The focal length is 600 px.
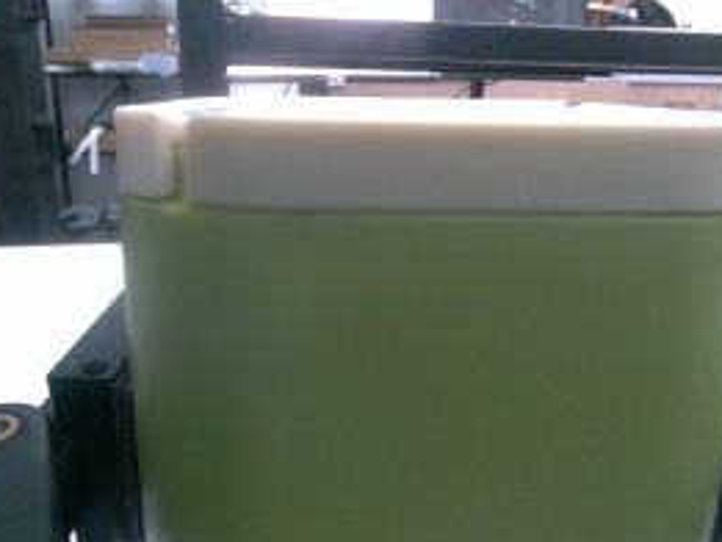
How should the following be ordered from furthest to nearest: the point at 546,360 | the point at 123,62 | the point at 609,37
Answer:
the point at 123,62 → the point at 609,37 → the point at 546,360

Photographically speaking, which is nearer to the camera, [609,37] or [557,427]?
[557,427]

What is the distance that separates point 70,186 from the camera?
9.652 feet

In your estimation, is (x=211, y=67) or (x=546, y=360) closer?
(x=546, y=360)

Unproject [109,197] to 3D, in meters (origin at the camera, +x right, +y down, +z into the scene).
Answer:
(-1.286, -0.374, 2.989)

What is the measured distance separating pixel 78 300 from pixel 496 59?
274mm

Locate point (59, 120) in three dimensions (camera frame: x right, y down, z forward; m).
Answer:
(-1.525, -0.762, 2.936)

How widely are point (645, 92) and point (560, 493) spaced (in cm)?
300.7

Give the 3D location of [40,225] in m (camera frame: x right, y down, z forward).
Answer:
(-1.221, -0.174, 2.211)

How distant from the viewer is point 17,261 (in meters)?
0.427

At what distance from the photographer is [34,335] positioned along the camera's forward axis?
1.003 ft

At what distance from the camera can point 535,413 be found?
2.51 inches

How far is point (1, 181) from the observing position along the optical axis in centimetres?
205.0

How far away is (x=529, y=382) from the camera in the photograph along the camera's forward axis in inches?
2.48

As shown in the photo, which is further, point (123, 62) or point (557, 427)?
point (123, 62)

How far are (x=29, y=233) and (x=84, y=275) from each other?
2069mm

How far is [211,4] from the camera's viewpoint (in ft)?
0.623

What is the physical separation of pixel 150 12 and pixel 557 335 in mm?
3246

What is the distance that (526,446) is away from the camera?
0.065 meters

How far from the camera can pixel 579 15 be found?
5.615 ft

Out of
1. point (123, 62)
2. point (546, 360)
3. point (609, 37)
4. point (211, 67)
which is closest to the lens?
point (546, 360)

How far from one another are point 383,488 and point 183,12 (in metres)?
0.174
